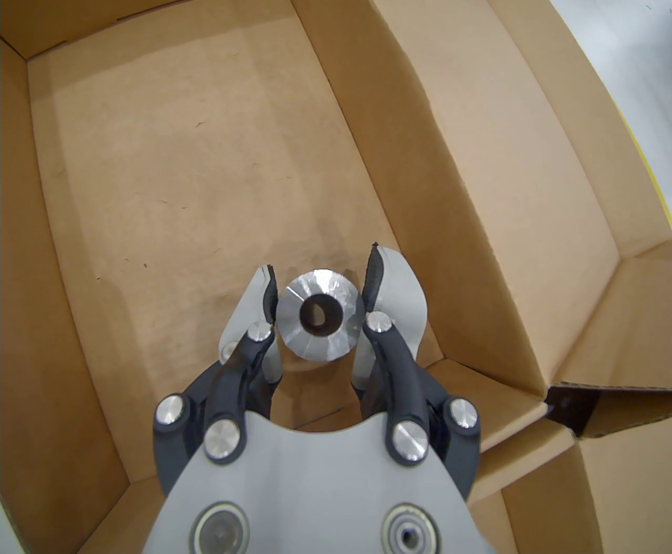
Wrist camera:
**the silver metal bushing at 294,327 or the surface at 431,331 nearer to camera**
The silver metal bushing at 294,327

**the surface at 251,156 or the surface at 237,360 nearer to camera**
The surface at 237,360

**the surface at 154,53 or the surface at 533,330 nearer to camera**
The surface at 533,330

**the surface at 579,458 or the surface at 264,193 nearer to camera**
The surface at 579,458

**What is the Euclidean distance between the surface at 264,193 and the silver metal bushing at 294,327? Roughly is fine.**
About 0.10 meters

